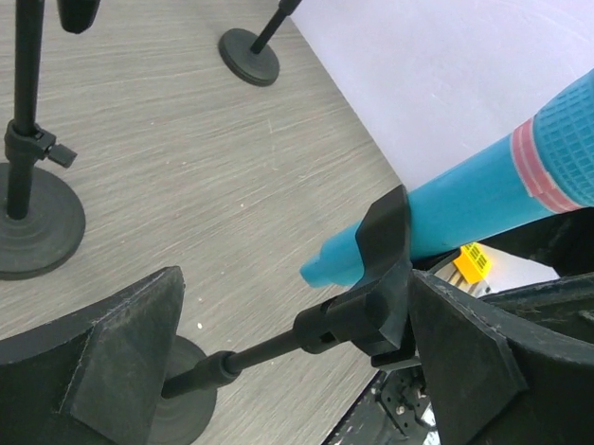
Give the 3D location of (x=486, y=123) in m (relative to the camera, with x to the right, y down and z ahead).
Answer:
(0.322, -0.168, 0.691)

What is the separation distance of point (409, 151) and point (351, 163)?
5.48 inches

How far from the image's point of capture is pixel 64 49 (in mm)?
486

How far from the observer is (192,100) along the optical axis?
571 millimetres

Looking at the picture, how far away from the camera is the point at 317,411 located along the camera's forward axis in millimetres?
478

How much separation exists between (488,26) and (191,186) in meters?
0.520

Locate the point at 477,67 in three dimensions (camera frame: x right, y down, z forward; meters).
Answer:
(0.298, -0.255, 0.668)

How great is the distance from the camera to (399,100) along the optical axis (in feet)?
2.520

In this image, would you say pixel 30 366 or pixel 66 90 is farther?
pixel 66 90

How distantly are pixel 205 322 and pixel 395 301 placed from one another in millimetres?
327

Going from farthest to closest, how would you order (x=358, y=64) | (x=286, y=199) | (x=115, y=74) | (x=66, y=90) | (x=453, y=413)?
(x=358, y=64) > (x=286, y=199) > (x=115, y=74) > (x=66, y=90) > (x=453, y=413)

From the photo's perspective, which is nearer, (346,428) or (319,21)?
(346,428)

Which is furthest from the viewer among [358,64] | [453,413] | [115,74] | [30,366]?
[358,64]

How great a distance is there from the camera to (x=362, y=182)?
0.724 m

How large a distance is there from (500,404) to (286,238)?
0.488 meters

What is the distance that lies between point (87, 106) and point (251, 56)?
0.290m

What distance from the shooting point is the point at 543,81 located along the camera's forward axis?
620 mm

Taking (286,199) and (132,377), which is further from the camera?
(286,199)

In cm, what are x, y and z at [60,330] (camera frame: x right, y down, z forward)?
(-5.0, 2.3, 8.6)

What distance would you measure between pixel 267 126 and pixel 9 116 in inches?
13.24

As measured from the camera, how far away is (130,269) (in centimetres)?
42.2

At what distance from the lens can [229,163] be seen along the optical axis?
0.563 metres

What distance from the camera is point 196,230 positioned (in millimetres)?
487
